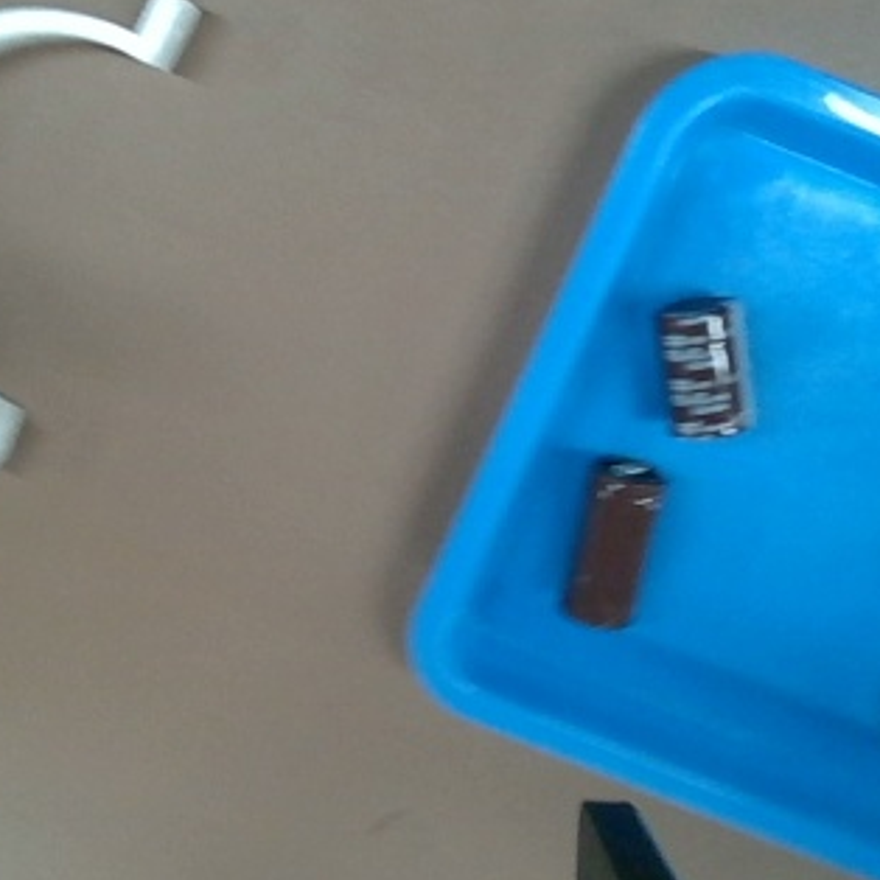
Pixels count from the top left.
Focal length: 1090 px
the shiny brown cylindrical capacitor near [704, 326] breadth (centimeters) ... 2.7
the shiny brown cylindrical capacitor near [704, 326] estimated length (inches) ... 1.9
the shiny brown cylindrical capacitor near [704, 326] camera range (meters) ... 0.370
